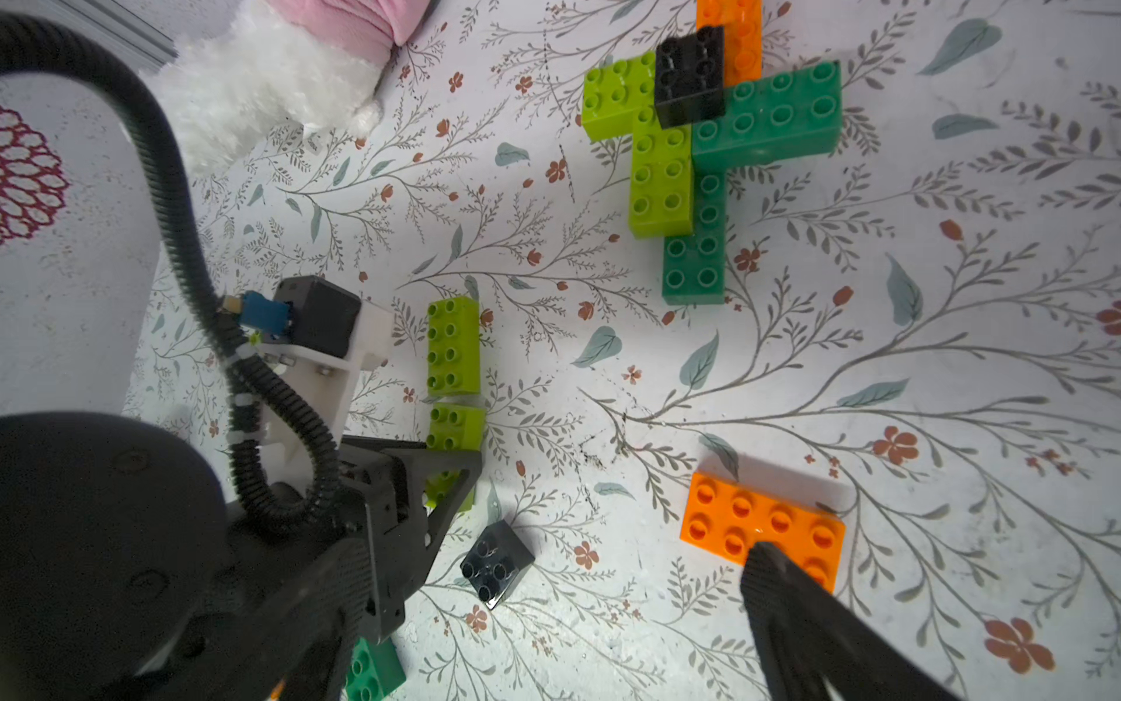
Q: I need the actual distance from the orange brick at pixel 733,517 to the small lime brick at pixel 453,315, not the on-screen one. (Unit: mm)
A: 206 millimeters.
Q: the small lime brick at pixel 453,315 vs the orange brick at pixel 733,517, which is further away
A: The small lime brick.
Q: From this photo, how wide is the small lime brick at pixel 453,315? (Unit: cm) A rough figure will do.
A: 4 centimeters.
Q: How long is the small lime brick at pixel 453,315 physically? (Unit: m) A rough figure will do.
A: 0.06 meters.
